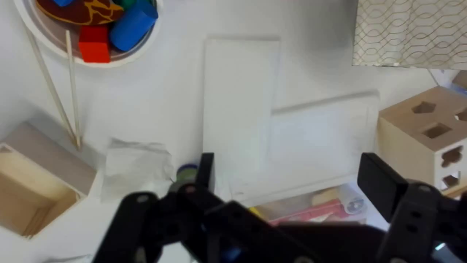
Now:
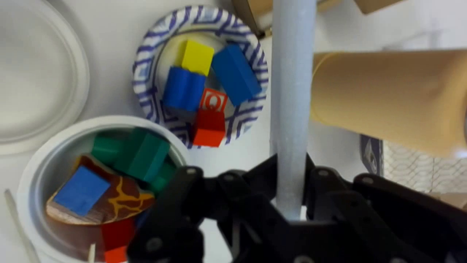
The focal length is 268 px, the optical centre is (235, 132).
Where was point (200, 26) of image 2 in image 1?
out of view
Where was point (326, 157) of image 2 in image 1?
[315, 31]
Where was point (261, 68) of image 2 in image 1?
out of view
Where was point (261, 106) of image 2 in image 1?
out of view
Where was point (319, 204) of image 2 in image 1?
on the gripper
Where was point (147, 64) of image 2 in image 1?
out of view
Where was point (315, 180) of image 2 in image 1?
on the gripper
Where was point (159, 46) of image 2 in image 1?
out of view
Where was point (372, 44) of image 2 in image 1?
out of view
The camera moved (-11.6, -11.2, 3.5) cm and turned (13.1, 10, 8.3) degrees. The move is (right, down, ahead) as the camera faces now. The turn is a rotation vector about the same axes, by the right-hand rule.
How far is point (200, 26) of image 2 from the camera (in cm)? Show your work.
In image 1: out of view, so can't triangulate
Estimated depth ~ 28.1 cm
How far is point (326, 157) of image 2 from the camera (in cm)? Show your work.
In image 1: (315, 31)
Lens distortion: small
With the camera's turn undone = (315, 31) rotated by (-13.1, -10, -8.3) degrees = (253, 92)
Shift in x = 253 - 326 = -73 px
Pixels from centre = 253 - 235 = 18 px
Depth = (focal length * move right - pixels from centre * move ahead) / shift = (268 * (-11.6) - 18 * 3.5) / (-73) = (-3108.8 - 63) / (-73) = -3171.8 / (-73) = 43.4 cm
